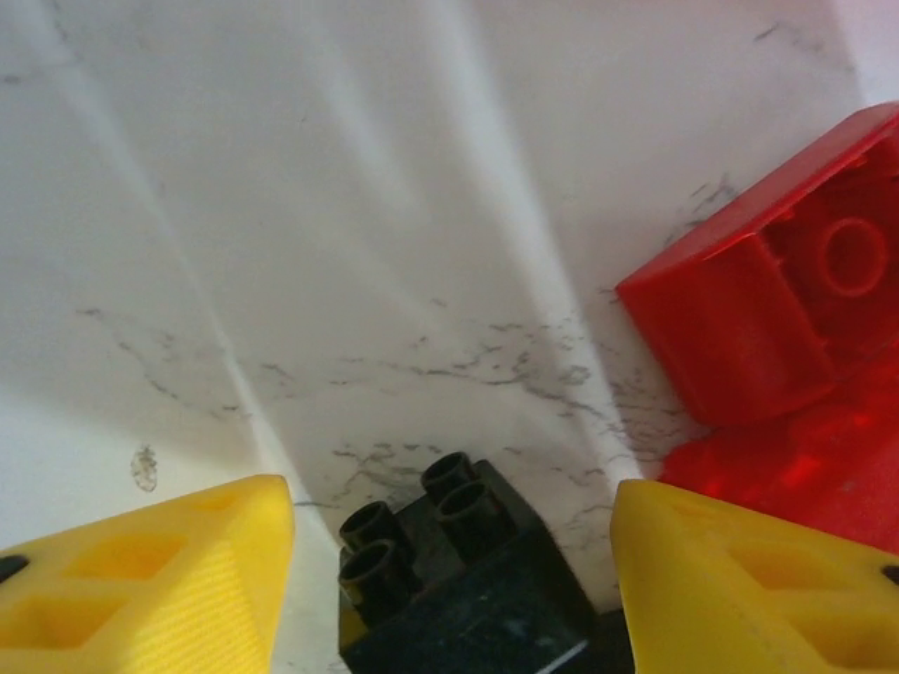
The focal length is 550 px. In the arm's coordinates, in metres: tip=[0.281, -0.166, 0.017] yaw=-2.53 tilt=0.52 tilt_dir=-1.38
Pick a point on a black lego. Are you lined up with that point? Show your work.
Black lego: at (450, 590)
Spot straight below the gripper: (453, 505)
Gap right in the picture ≈ -0.006 m
Gap up in the picture ≈ -0.005 m
Picture right, in the arm's axes = (cos(yaw), sin(yaw)) = (cos(-2.53), sin(-2.53)) = (-0.819, -0.574)
Picture up, in the arm's axes = (-sin(yaw), cos(yaw)) = (0.574, -0.819)
Move = gap right × picture right + gap up × picture up = -0.006 × (-0.819, -0.574) + (-0.005) × (0.574, -0.819) = (0.002, 0.008) m
New position = tip + move = (0.281, -0.166) + (0.002, 0.008) = (0.283, -0.158) m
Length of the move = √(0.002² + 0.008²) = 0.008 m
Lined up (within 0.02 m)? 0.008 < 0.02, so yes
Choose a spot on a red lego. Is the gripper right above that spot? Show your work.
Red lego: at (773, 309)
Spot straight below the gripper: (453, 505)
Gap right in the picture ≈ 0.049 m
Gap up in the picture ≈ 0.034 m
Picture right, in the arm's axes = (cos(yaw), sin(yaw)) = (cos(-2.53), sin(-2.53)) = (-0.819, -0.574)
Picture up, in the arm's axes = (-sin(yaw), cos(yaw)) = (0.574, -0.819)
Move = gap right × picture right + gap up × picture up = 0.049 × (-0.819, -0.574) + 0.034 × (0.574, -0.819) = (-0.021, -0.056) m
New position = tip + move = (0.281, -0.166) + (-0.021, -0.056) = (0.260, -0.222) m
Length of the move = √((-0.021)² + (-0.056)²) = 0.060 m
Lined up (within 0.02 m)? 0.060 ≥ 0.02, so no
